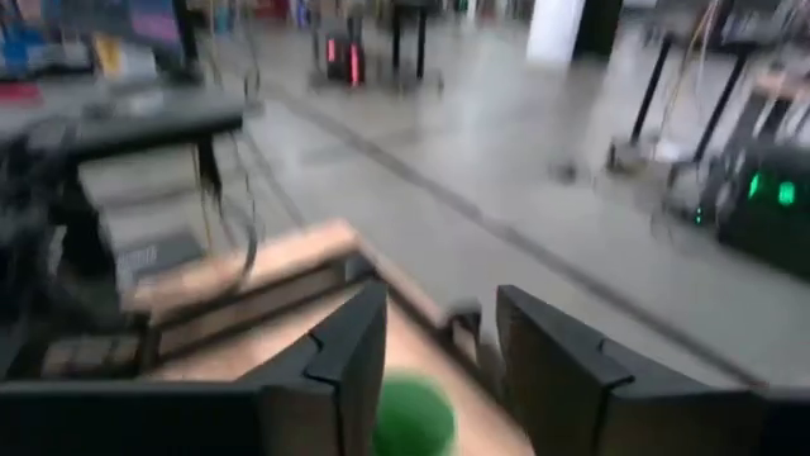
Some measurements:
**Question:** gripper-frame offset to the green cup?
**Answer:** 5 millimeters to the left; 191 millimeters down; 137 millimeters forward

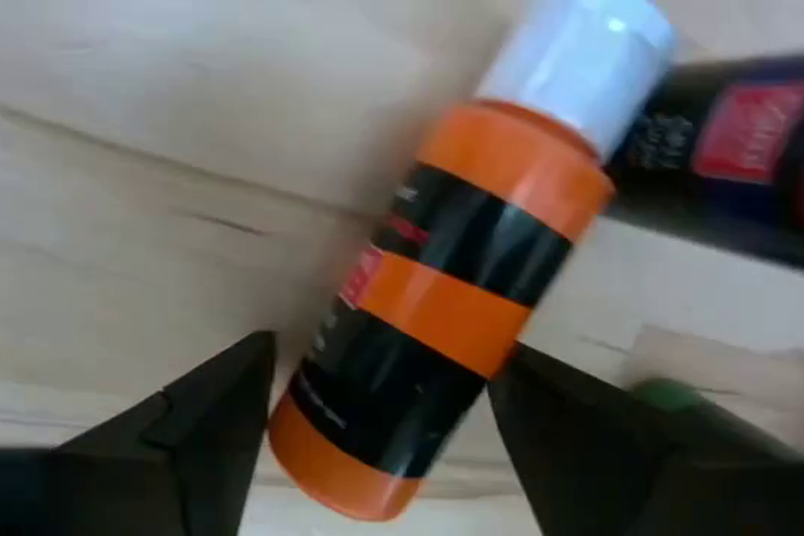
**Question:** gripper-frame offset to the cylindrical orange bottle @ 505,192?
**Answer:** 16 millimeters to the right; 41 millimeters up; 20 millimeters back

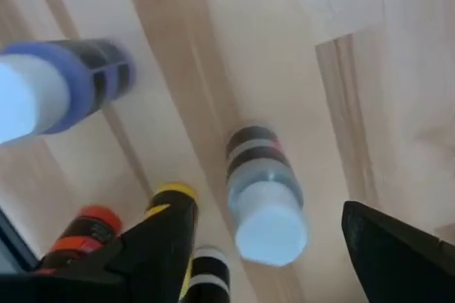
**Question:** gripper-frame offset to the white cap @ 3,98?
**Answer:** 81 millimeters to the left; 40 millimeters up; 4 millimeters back

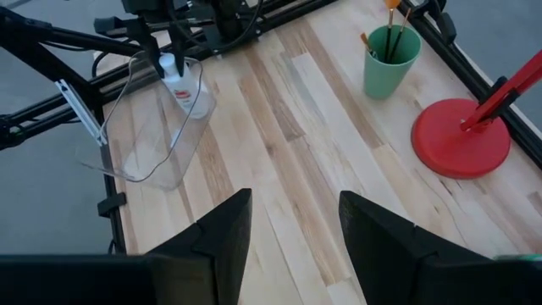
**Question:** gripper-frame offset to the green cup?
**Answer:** 176 millimeters to the right; 17 millimeters up; 385 millimeters forward

